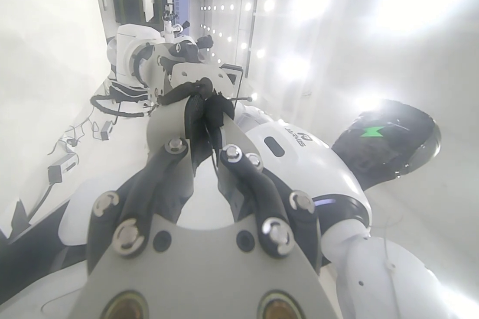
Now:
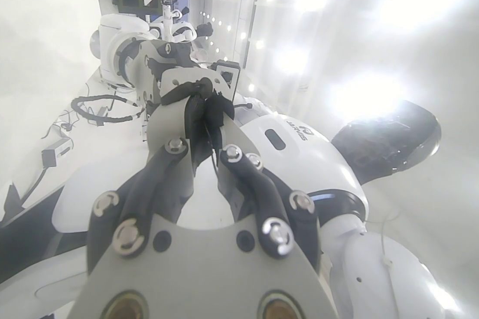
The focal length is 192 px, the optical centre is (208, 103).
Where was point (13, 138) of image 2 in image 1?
[22, 153]
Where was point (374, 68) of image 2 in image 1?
[376, 72]
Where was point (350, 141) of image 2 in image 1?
[351, 146]
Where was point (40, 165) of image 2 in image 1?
[46, 182]
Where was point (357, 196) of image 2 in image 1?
[359, 201]
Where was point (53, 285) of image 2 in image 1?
[58, 300]
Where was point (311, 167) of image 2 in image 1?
[311, 173]
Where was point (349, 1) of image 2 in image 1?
[346, 7]
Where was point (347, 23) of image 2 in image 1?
[346, 29]
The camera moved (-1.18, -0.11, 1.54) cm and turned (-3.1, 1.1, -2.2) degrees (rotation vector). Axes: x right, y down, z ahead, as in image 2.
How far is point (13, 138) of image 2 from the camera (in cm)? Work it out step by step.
Match in image 1: (22, 153)
Lens distortion: small
Corrected for the turn = (22, 153) rotated by (3.1, -1.1, 2.2) degrees = (15, 136)
Shift in x = 15 − 13 = 2 px, too small to triangulate
Depth ≈ 30.3 cm
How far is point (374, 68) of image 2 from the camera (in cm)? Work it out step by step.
Match in image 1: (376, 72)
Lens distortion: small
Corrected for the turn = (376, 72) rotated by (3.1, -1.1, 2.2) degrees = (372, 68)
Shift in x = 372 − 374 = -2 px, too small to triangulate
Depth ≈ 372.1 cm
